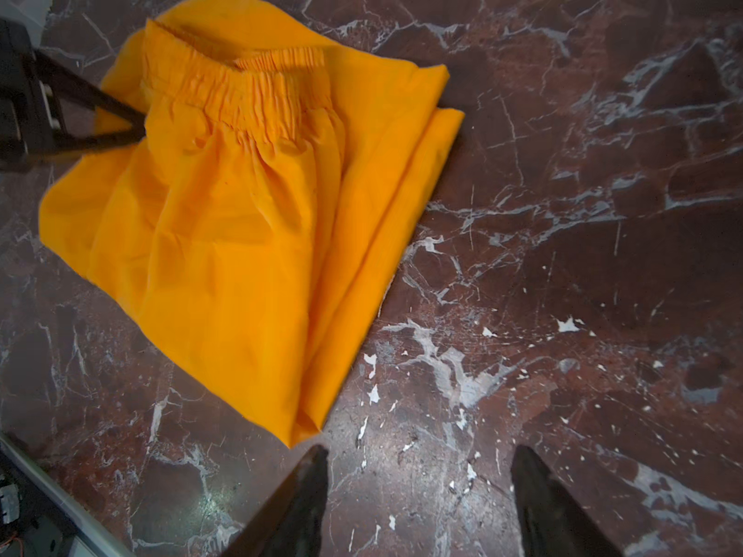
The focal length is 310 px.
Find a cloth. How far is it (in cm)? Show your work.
Location: (240, 227)
Endpoints: (163, 352), (317, 34)
Apparent size = √((317 − 163)² + (352 − 34)²) = 353 px
Actual size ≈ 26.7 cm
Distance = focal length × actual size / apparent size = 310 × 26.7 / 353 = 23.4 cm
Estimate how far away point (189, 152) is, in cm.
23.6
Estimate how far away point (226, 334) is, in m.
0.222
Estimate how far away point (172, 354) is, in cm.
23.6
